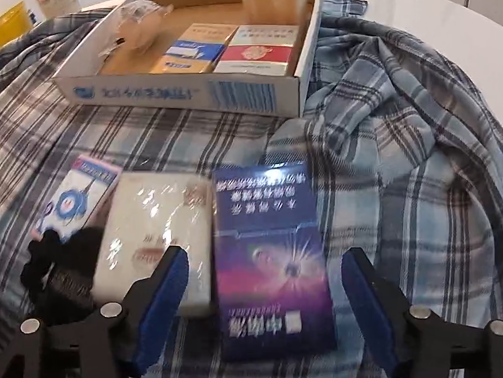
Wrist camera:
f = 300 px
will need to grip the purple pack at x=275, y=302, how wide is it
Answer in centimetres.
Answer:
4.8 cm.
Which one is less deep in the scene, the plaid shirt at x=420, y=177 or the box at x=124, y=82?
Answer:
The plaid shirt.
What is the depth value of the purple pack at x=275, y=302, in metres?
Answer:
0.116 m.
